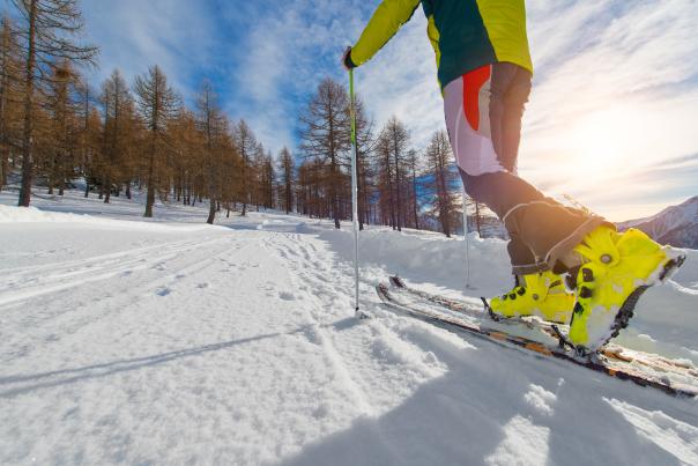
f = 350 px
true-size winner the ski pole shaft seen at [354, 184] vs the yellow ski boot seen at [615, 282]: The ski pole shaft
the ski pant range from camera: 1129 mm
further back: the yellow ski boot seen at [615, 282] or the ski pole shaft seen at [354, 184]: The ski pole shaft
